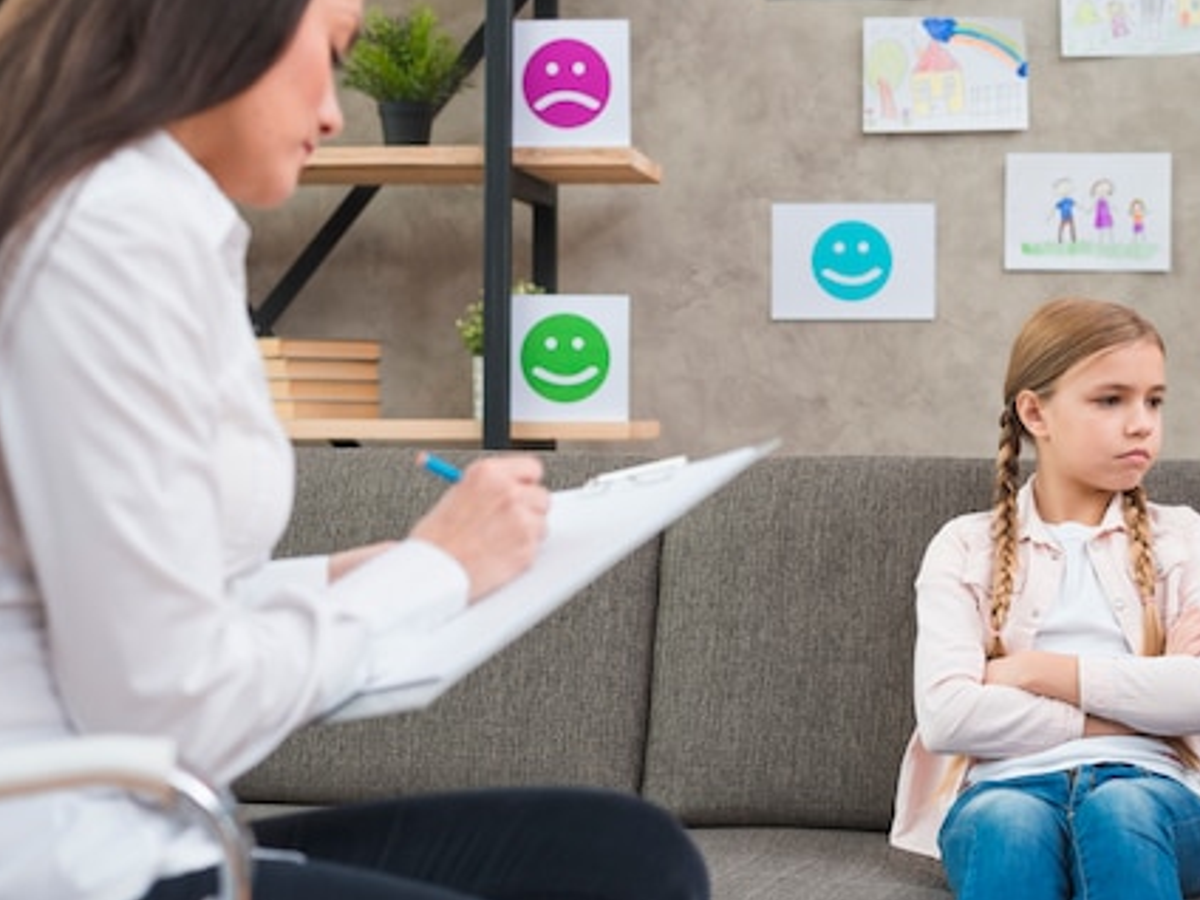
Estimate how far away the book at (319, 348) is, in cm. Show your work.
Edge pixels: (259, 348), (381, 350)
Real size ≈ 21.4 cm
Apparent size = √((381 − 259)² + (350 − 348)²) = 122 px
Focal length ≈ 2010 px
Distance from the camera = focal length × real size ÷ apparent size = 2010 × 21.4 ÷ 122 = 352.6 cm
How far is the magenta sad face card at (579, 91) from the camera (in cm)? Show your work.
Edge pixels: (571, 20), (571, 147)
Real size ≈ 21.9 cm
Apparent size = 147 − 20 = 127 px
Distance from the camera = focal length × real size ÷ apparent size = 2010 × 21.9 ÷ 127 = 346.6 cm
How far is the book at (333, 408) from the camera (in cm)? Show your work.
Edge pixels: (275, 410), (380, 410)
Real size ≈ 18.4 cm
Apparent size = 380 − 275 = 105 px
Distance from the camera = focal length × real size ÷ apparent size = 2010 × 18.4 ÷ 105 = 352.2 cm
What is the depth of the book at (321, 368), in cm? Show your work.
Edge pixels: (265, 368), (379, 371)
Real size ≈ 20.0 cm
Apparent size = √((379 − 265)² + (371 − 368)²) = 114 px
Distance from the camera = focal length × real size ÷ apparent size = 2010 × 20.0 ÷ 114 = 352.6 cm
